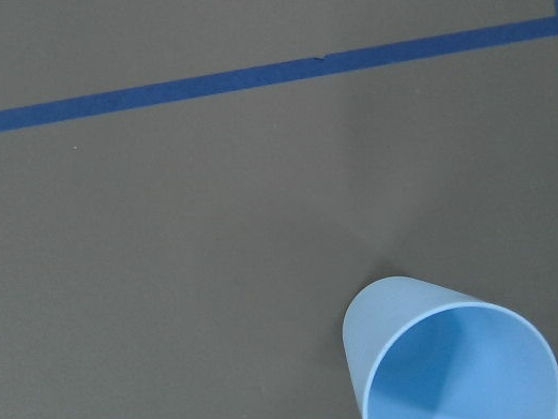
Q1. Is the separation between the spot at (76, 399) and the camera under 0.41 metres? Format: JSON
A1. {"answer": true}

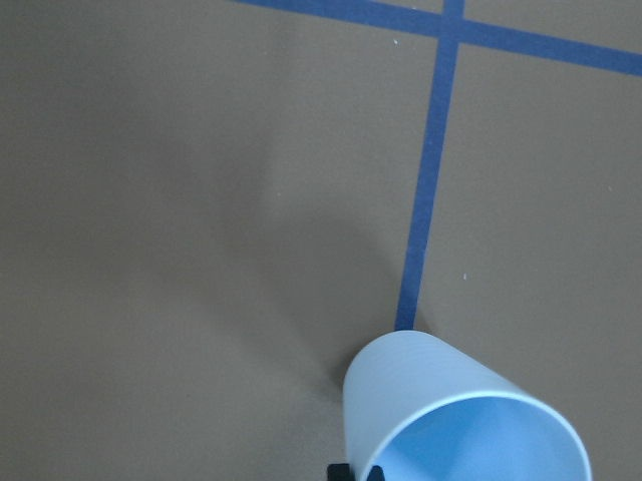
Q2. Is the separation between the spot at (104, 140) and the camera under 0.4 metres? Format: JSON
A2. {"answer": true}

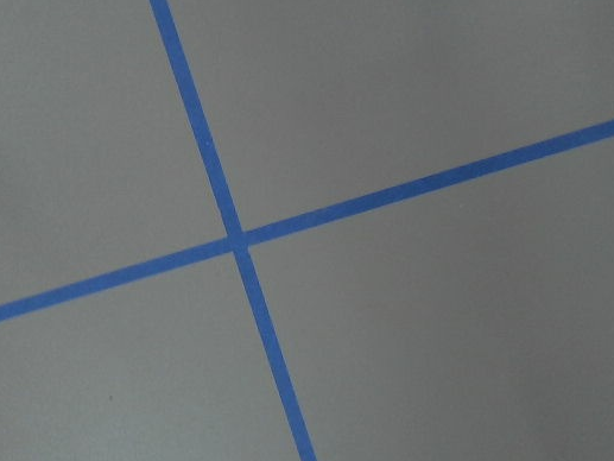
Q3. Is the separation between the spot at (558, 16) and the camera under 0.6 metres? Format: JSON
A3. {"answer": true}

